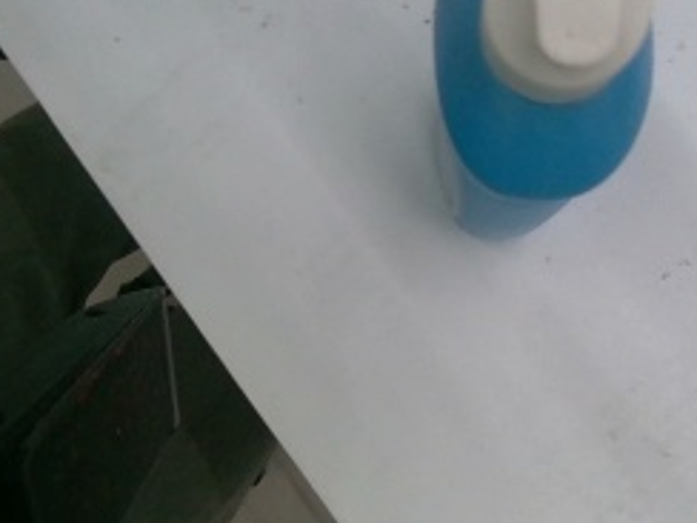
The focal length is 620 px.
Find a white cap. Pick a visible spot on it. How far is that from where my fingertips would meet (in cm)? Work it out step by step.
Where the fingertips would meet: at (433, 315), depth ≈ 11.2 cm
White cap: at (569, 1), depth ≈ 11.2 cm
Ahead = object depth - fingertip depth = 11.2 - 11.2 = 0.0 cm
Right of the fingertips ≈ 2.5 cm
Down from the fingertips ≈ -5.7 cm
Straight-line distance = √(ahead² + right² + down²) = √(0.0² + 2.5² + (-5.7)²) = 6.2 cm
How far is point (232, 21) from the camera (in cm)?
32.0
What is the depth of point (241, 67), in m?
0.320
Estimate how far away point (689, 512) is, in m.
0.303
